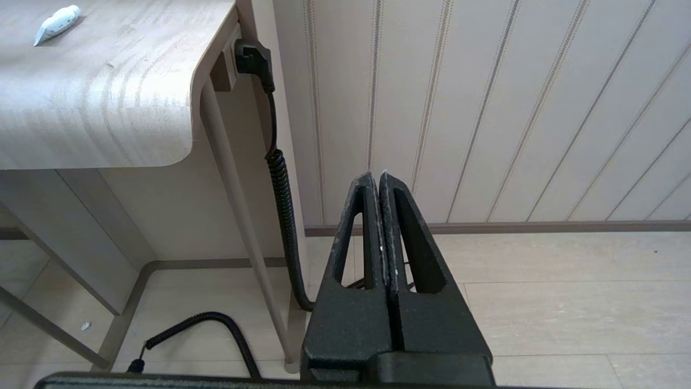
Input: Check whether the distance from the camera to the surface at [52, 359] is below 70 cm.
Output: Nope
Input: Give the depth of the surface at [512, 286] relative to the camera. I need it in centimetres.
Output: 108.6 cm
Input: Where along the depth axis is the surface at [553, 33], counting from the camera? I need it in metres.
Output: 0.715 m
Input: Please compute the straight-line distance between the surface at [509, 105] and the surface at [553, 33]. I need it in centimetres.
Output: 17.7 cm
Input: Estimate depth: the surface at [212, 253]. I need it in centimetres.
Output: 111.3 cm
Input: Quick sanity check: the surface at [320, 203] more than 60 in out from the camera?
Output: Nope
